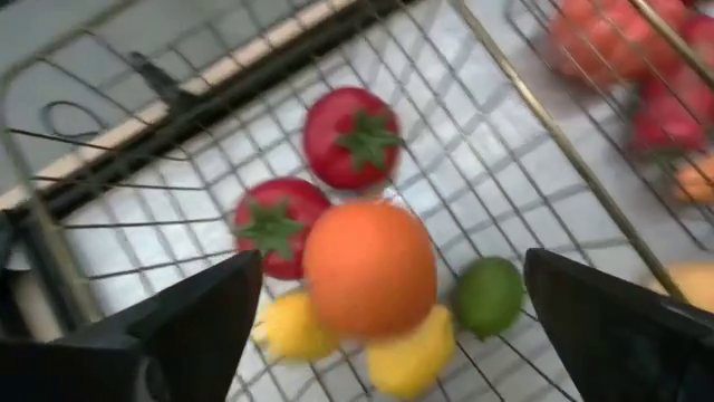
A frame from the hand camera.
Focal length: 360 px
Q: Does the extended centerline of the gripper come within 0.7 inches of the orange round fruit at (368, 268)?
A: No.
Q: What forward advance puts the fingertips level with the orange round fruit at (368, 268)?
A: Approximately 0.058 metres.
